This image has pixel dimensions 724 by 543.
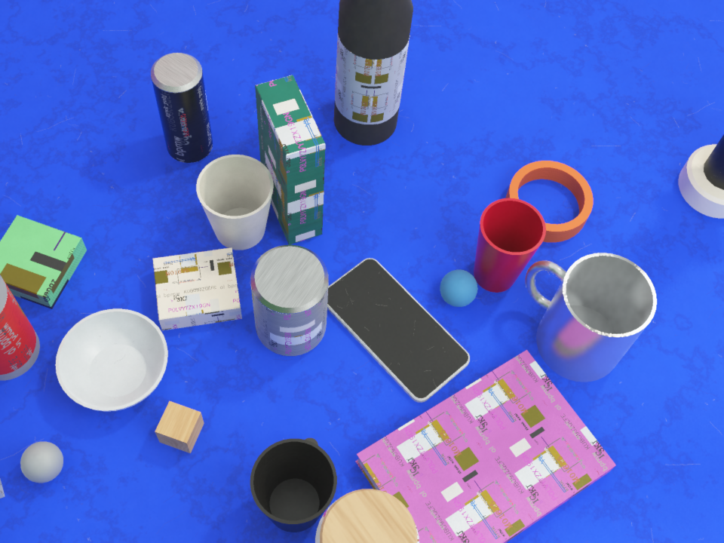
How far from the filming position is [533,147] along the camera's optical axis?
1.094 m

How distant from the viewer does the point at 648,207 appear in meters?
1.063

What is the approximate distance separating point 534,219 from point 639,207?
0.630 ft

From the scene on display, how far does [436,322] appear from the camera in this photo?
969 millimetres

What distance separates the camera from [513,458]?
34.91 inches

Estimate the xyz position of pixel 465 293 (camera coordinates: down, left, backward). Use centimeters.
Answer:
(2.3, -10.8, -95.8)

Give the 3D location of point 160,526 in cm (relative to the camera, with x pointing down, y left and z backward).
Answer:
(23.9, 18.9, -86.1)

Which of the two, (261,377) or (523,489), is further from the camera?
(261,377)

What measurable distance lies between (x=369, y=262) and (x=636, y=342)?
11.68 inches

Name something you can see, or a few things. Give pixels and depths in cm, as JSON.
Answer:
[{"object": "can", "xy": [182, 106], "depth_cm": 96.2}, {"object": "ball", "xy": [458, 288], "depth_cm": 95.6}]

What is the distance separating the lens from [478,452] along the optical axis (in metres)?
0.888

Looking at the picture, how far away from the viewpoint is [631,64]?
116.5 centimetres

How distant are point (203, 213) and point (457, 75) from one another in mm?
364

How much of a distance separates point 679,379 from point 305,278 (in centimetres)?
41.0

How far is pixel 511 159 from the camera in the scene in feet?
3.557

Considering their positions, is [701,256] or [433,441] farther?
[701,256]

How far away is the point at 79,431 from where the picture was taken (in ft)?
2.954

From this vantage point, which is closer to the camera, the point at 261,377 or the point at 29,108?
the point at 261,377
